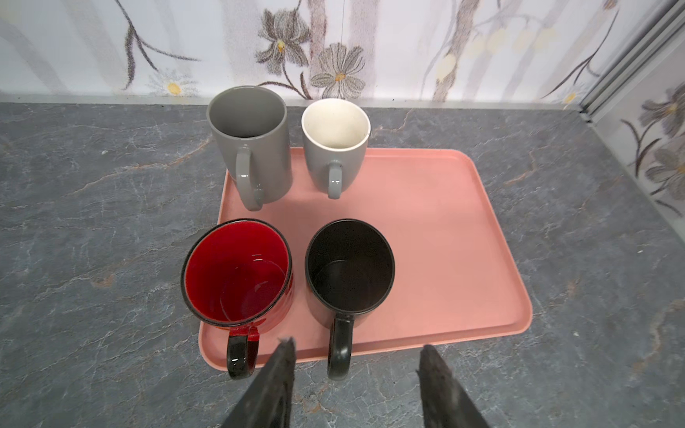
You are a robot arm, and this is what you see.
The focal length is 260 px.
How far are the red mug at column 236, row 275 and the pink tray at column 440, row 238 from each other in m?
My estimate is 0.263 metres.
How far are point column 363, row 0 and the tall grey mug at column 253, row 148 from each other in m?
My estimate is 0.295 metres.
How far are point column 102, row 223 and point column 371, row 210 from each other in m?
My estimate is 0.333 metres.
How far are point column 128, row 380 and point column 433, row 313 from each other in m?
My estimate is 0.316 metres.
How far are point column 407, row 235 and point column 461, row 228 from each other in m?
My estimate is 0.084 metres.
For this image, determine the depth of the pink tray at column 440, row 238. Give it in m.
0.359 metres.
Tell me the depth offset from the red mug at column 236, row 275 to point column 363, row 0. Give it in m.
Around 0.087 metres deeper.
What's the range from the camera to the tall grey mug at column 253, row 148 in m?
Roughly 0.272 metres.
